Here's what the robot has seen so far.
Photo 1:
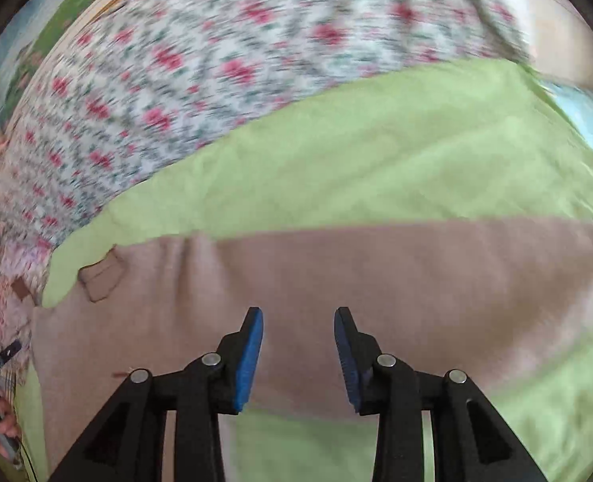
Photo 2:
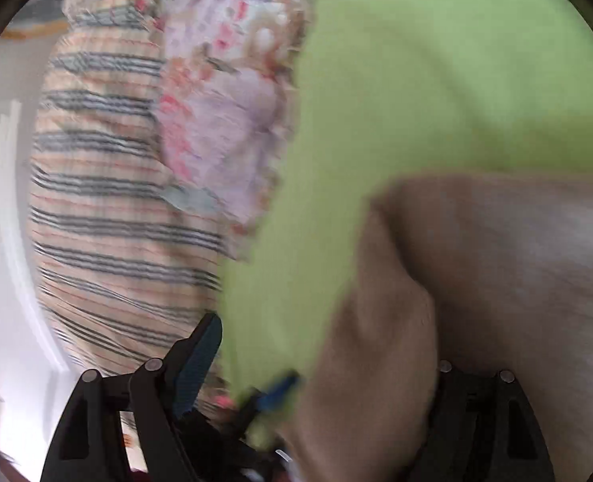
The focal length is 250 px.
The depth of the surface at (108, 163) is 13.3 inches.
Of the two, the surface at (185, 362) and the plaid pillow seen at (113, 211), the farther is the plaid pillow seen at (113, 211).
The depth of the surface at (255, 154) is 12.2 inches.
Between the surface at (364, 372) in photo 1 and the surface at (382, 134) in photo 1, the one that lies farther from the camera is the surface at (382, 134) in photo 1.
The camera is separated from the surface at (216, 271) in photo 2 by 19.4 inches.
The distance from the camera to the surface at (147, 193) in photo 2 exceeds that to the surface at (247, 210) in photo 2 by 2.9 inches.
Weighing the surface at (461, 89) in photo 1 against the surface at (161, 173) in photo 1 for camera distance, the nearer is the surface at (461, 89) in photo 1.
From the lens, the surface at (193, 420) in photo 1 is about 2.1 inches away.
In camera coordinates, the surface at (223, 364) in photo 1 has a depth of 3.2 inches.
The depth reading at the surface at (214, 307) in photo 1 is 8.0 inches.
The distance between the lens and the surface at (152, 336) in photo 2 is 17.2 inches.
